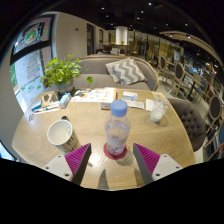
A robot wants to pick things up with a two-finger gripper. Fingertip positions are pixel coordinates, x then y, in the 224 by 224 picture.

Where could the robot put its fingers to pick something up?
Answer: [[104, 116], [131, 119]]

